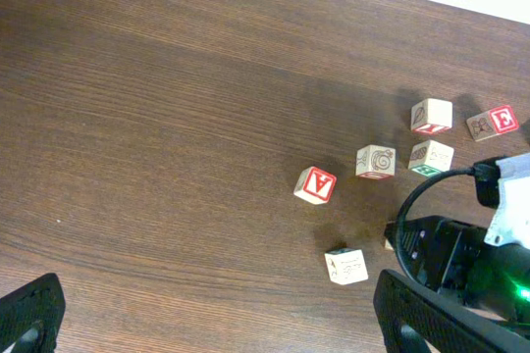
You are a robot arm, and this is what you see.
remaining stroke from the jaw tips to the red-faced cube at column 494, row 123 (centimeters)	29.0
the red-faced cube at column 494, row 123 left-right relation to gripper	right
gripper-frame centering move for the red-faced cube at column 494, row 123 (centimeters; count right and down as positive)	[32.0, 3.3]
